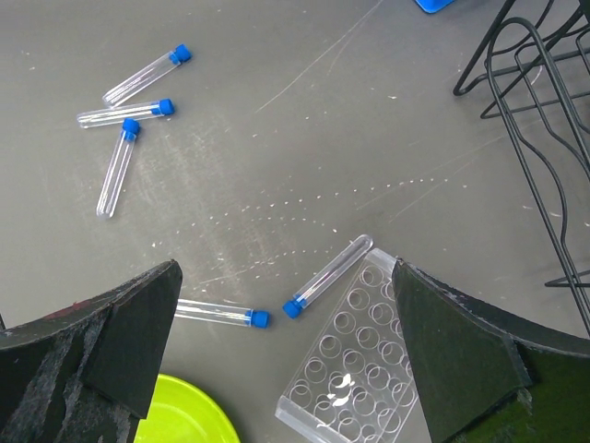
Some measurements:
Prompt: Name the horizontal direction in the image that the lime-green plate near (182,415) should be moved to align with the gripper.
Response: right

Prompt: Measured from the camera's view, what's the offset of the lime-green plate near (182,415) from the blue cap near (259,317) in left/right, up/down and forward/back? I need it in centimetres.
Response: 5.6 left, 7.1 down and 0.7 back

